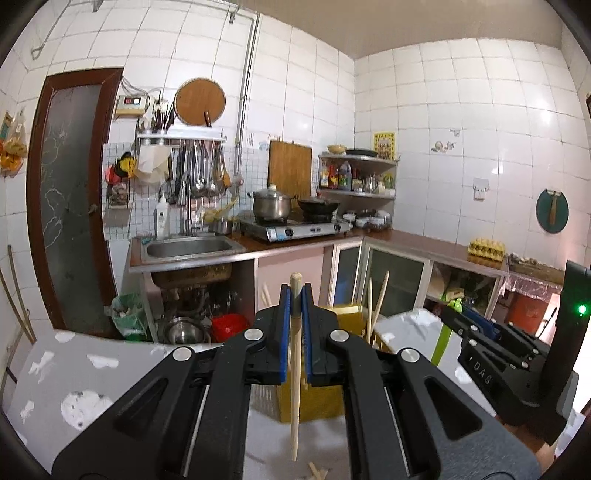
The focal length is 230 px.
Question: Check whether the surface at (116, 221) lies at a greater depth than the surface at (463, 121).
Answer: No

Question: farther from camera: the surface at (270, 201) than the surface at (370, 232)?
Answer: No

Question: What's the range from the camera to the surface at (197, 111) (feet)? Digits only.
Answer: 4.1

